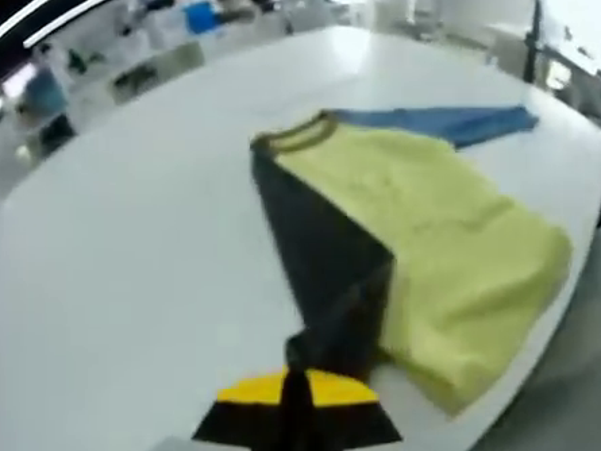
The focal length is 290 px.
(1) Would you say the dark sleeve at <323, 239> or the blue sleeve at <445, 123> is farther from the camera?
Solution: blue sleeve
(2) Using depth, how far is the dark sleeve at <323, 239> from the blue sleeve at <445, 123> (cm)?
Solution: 33.1
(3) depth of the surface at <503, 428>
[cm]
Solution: 14.9
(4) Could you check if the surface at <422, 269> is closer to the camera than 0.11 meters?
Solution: No.
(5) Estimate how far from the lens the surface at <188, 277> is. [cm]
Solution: 29.2
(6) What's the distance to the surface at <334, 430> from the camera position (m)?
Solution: 0.064
